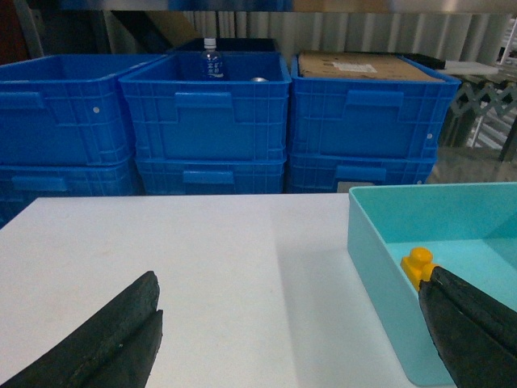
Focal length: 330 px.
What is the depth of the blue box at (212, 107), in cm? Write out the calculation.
Real size ≈ 29.3 cm
Opposite edges: (129, 107), (287, 107)
Size in pixels = 287 - 129 = 158 px
Distance from the camera = focal length × real size / size in pixels = 330 × 29.3 / 158 = 61.2 cm
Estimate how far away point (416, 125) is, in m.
0.655
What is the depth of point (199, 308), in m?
0.404
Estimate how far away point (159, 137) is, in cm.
63.6
